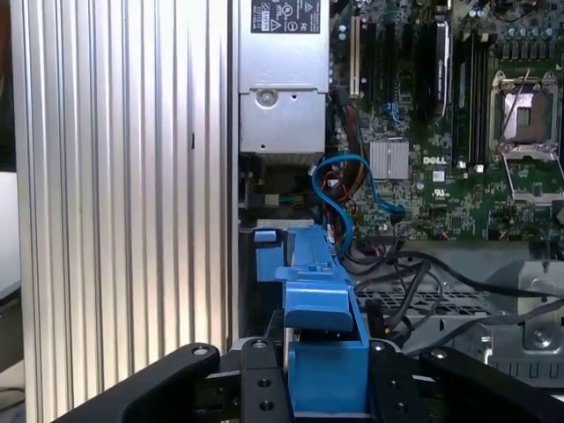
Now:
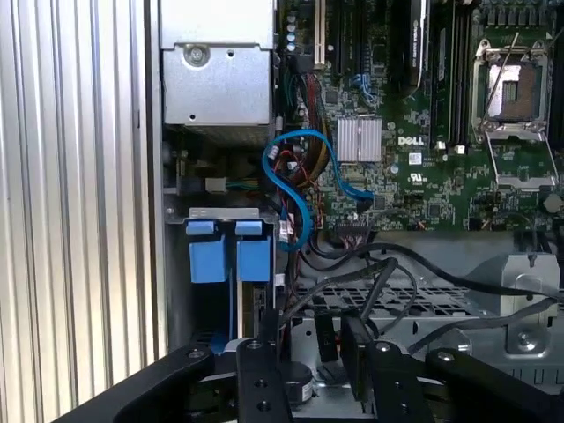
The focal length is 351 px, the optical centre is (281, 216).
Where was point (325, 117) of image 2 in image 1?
[362, 142]
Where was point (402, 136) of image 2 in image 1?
[426, 156]
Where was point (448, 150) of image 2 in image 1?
[469, 169]
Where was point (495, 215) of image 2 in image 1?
[512, 226]
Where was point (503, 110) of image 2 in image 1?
[518, 133]
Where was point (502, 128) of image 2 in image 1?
[517, 149]
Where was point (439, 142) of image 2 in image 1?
[460, 162]
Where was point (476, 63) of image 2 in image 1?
[492, 91]
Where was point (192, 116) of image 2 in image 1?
[263, 146]
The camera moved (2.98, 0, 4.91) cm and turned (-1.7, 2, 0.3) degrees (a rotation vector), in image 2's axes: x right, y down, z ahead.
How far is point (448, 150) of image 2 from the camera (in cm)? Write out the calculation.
In image 1: (469, 169)
Lens distortion: small
Corrected for the turn = (469, 169) rotated by (1.7, -2, -0.3) degrees = (454, 158)
Parallax in y = 158 - 150 = 8 px, too small to triangulate
Depth ≈ 34.0 cm
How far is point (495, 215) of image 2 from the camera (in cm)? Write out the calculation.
In image 1: (512, 226)
Lens distortion: small
Corrected for the turn = (512, 226) rotated by (1.7, -2, -0.3) degrees = (495, 214)
Parallax in y = 214 - 215 = -1 px, too small to triangulate
Depth ≈ 36.3 cm
